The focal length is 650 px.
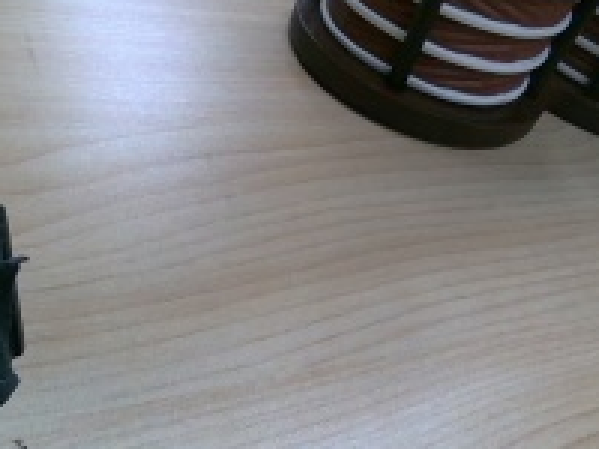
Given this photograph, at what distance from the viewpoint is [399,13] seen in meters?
0.216

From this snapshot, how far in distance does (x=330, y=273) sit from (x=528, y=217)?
0.084 m

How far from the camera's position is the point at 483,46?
0.215 m

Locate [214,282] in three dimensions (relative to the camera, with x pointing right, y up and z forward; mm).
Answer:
(-21, -14, 156)

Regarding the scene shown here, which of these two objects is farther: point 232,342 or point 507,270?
point 507,270

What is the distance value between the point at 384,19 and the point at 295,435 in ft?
0.475

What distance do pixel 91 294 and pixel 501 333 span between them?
10.5cm

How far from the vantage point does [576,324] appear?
186mm

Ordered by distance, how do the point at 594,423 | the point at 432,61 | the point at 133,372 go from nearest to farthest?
the point at 133,372 → the point at 594,423 → the point at 432,61

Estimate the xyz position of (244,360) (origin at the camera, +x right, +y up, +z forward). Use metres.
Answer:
(-0.012, -0.030, 0.143)

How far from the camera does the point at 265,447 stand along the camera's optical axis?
0.428 ft

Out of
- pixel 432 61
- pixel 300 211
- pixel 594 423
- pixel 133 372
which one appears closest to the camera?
pixel 133 372

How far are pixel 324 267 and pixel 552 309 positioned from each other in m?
0.069

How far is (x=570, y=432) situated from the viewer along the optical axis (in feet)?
0.519

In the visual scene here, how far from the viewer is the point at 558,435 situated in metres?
0.156

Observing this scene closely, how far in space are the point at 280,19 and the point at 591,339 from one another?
0.168 m

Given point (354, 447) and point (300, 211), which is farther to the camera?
point (300, 211)

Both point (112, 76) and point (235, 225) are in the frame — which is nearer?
point (235, 225)

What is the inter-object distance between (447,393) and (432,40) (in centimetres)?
11.7

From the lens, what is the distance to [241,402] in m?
0.135

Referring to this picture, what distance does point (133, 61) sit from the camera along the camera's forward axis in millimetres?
212

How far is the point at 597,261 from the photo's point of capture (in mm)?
212

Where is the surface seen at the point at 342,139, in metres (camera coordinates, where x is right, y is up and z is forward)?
(0.014, 0.029, 0.218)
